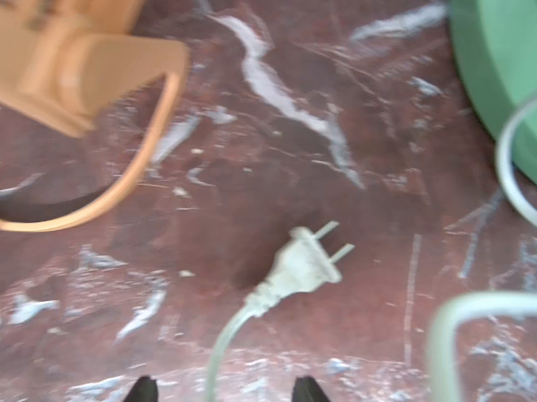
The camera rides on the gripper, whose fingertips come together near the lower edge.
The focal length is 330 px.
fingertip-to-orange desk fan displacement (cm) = 5 to the left, 9 up and 2 forward
